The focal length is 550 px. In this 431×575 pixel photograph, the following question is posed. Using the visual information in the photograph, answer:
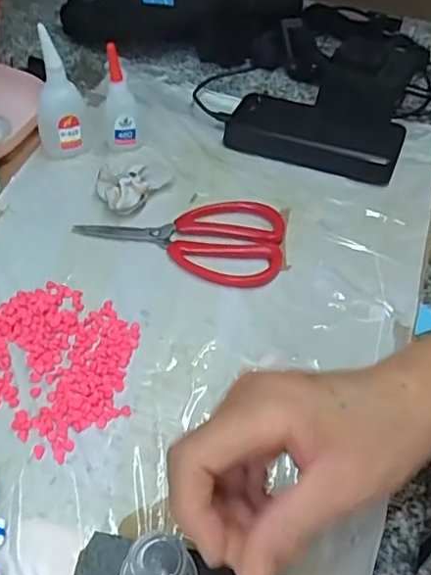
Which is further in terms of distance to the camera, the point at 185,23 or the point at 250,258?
the point at 185,23

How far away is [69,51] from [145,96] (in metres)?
0.143

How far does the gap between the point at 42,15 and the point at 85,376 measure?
0.600 metres

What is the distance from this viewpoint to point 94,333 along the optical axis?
1.263 feet

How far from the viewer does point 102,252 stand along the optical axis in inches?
17.32

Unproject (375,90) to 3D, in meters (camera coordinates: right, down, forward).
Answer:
(0.160, -0.195, 0.589)

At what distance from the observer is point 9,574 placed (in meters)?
0.270

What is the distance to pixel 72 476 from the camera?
31.1 centimetres

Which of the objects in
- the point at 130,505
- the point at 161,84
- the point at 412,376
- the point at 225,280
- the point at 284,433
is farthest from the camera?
the point at 161,84

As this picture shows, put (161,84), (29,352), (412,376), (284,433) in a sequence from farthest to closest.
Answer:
1. (161,84)
2. (29,352)
3. (412,376)
4. (284,433)

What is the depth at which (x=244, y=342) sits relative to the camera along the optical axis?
1.272ft

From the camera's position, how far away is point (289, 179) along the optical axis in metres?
0.514

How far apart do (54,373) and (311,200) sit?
0.270 m

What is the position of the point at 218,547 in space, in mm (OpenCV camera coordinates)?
(2, 98, 197)

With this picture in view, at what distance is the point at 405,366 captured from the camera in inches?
9.48

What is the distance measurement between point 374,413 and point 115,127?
1.294ft

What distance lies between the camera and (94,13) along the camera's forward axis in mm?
722

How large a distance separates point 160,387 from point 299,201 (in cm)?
22.2

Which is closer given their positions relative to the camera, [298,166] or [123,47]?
[298,166]

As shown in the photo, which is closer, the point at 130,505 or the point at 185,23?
the point at 130,505

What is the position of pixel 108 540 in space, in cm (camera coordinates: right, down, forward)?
(-5.6, 13.2, 27.1)

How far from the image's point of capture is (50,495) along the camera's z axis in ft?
0.995

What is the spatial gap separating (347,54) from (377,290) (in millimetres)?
276
